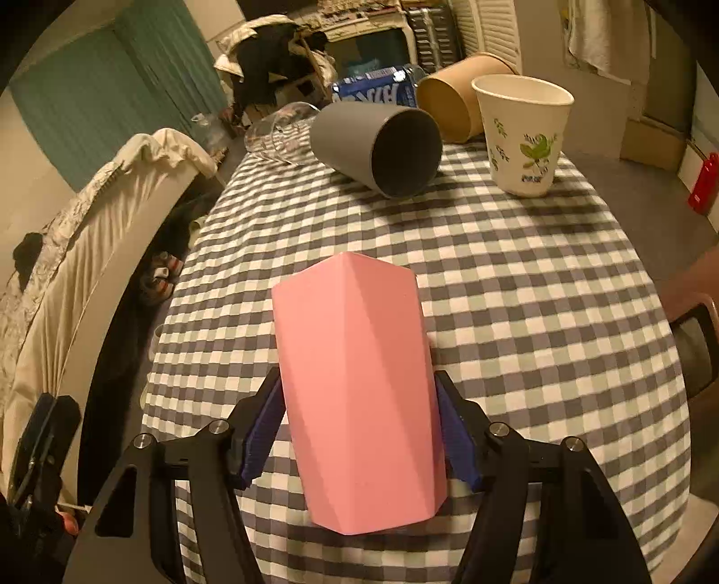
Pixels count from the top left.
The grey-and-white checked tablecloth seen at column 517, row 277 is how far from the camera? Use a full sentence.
The grey-and-white checked tablecloth seen at column 517, row 277 is at a depth of 14.3 cm.

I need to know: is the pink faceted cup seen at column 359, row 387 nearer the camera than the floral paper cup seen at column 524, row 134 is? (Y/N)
Y

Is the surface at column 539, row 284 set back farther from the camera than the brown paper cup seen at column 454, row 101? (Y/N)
N

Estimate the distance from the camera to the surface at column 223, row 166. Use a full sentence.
The surface at column 223, row 166 appears at a camera distance of 181.3 cm.

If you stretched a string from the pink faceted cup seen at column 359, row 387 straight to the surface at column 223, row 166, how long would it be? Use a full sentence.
The straight-line distance between the pink faceted cup seen at column 359, row 387 and the surface at column 223, row 166 is 231.8 cm.

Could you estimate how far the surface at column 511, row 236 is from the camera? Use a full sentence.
The distance between the lens and the surface at column 511, row 236 is 15.8 cm.

